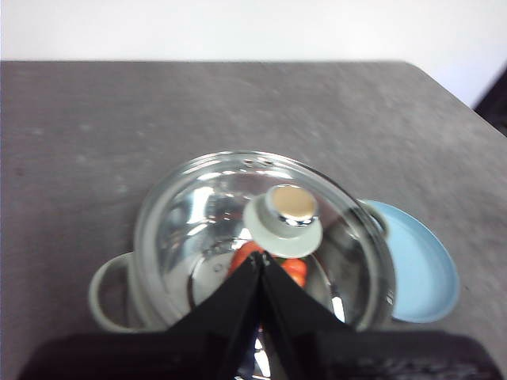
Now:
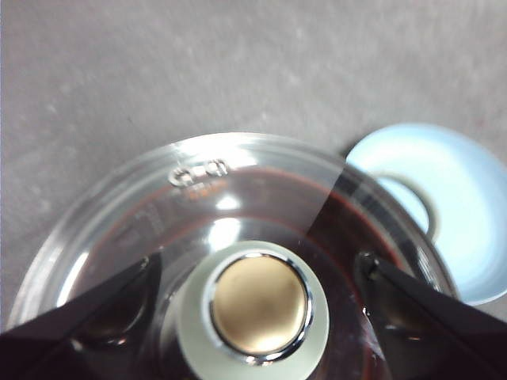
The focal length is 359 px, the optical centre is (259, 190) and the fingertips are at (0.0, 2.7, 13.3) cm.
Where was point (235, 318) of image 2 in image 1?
[284, 205]
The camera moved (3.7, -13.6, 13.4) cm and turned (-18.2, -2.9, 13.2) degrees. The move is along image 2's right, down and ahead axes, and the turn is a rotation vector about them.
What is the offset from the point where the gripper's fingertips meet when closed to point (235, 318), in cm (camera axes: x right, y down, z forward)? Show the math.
In image 1: (284, 205)
Lens distortion: small
Without the rotation = (284, 205) rotated by (18.2, 2.9, -13.2) degrees = (293, 80)
Parallax in y = 80 - 318 = -238 px
Pixels from centre = 80 - 190 = -110 px
Depth = (focal length * move down - pixels from centre * move ahead) / parallax = (359 * (-13.6) - (-110) * 13.4) / (-238) = (-4882.4 - (-1474)) / (-238) = -3408.4 / (-238) = 14.3 cm
Right of the camera = (x - centre x) * depth / focal length = (235 - 259) * 14.3 / 359 = -1.0 cm
Down from the camera = (y - centre y) * depth / focal length = (318 - 190) * 14.3 / 359 = 5.1 cm
Offset = (right, down, depth) - fingertips = (-1.0, 5.1, 14.3) - (0.0, 2.7, 13.3) = (-1.0, 2.4, 1.0) cm
Between the fingers? no
